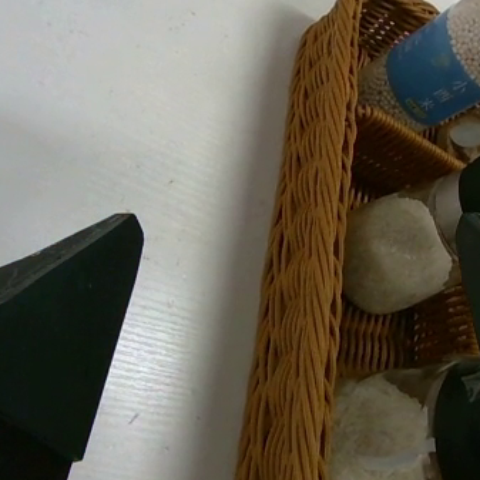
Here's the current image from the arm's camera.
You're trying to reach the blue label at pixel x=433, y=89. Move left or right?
right
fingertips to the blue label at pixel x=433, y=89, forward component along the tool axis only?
16.4 centimeters
